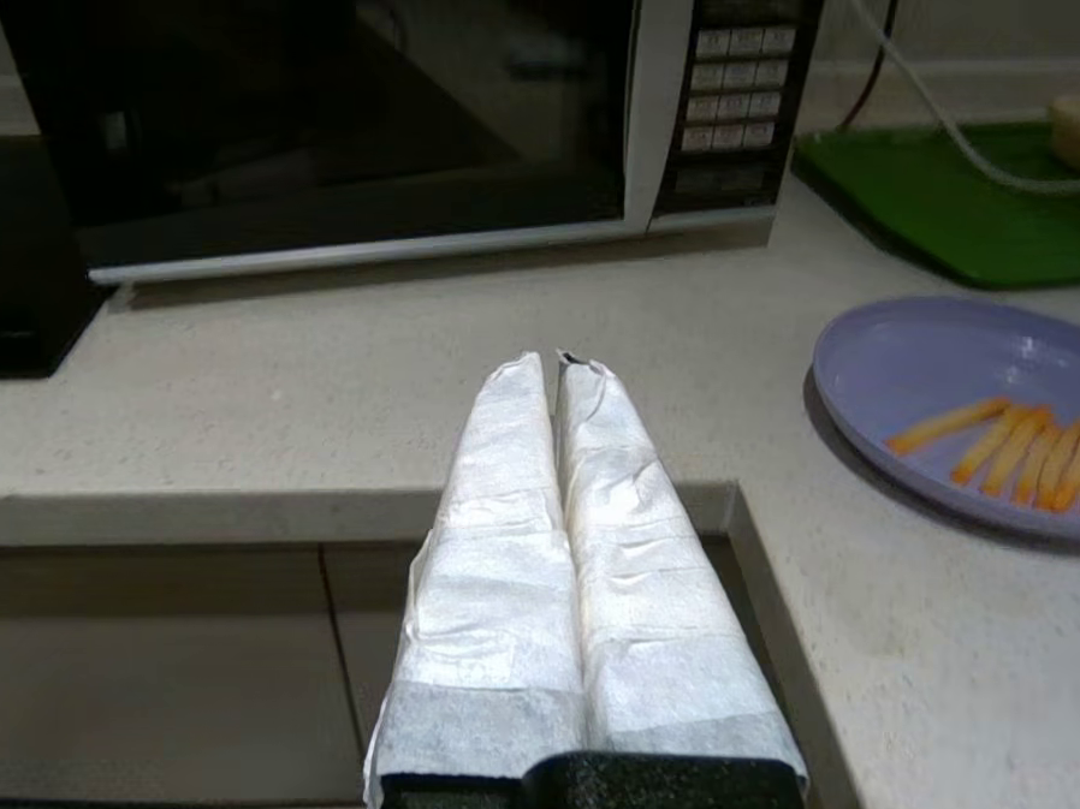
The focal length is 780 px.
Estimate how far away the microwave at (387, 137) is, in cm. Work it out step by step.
Physical size ≈ 47.7 cm
Edges: (43, 137), (790, 137)
Size in pixels = 790 - 43 = 747 px
Distance from the camera = focal length * physical size / size in pixels = 780 * 47.7 / 747 = 49.8 cm
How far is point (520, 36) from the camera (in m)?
0.46
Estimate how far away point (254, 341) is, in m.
0.50
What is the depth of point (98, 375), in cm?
47.1
